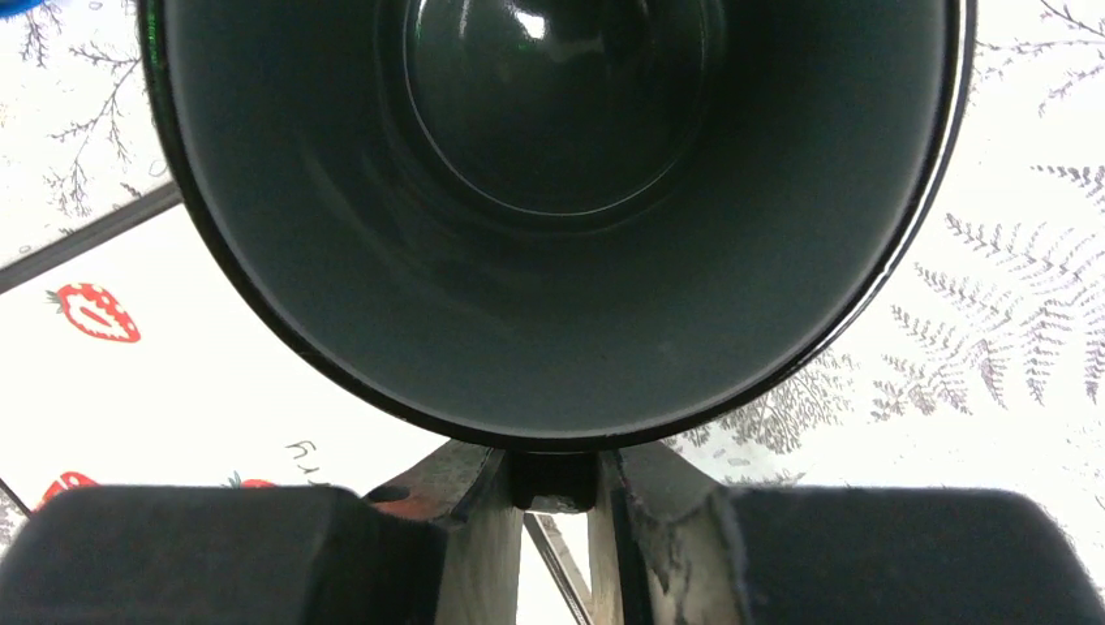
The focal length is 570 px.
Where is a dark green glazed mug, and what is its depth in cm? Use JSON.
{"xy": [562, 195], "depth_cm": 14.0}
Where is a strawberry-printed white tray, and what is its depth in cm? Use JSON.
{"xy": [196, 379], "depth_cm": 26.7}
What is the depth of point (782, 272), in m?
0.094
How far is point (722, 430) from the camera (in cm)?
24.6
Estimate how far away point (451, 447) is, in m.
0.096
